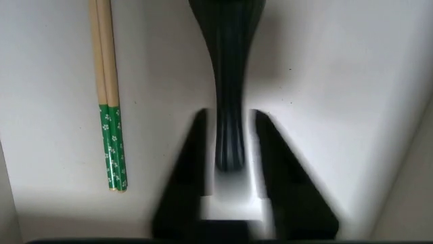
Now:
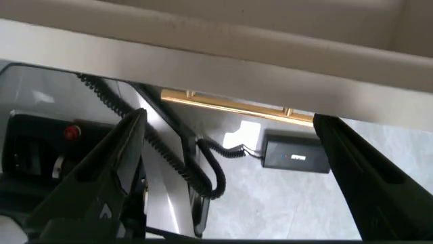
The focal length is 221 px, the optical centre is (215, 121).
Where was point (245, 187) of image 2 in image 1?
out of view
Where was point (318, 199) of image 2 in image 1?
out of view
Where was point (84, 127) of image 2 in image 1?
out of view
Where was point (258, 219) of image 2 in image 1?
out of view
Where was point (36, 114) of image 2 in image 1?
out of view
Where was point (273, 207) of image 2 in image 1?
out of view
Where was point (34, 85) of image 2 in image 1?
out of view
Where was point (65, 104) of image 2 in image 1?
out of view
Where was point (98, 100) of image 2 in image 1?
out of view
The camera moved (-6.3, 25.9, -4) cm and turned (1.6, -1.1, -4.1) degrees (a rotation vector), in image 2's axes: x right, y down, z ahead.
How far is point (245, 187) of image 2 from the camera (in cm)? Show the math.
Same point in image 1: out of view, so can't triangulate
Depth ≈ 78.7 cm
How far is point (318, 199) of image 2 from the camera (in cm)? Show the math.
Same point in image 1: out of view, so can't triangulate
Depth ≈ 78.8 cm
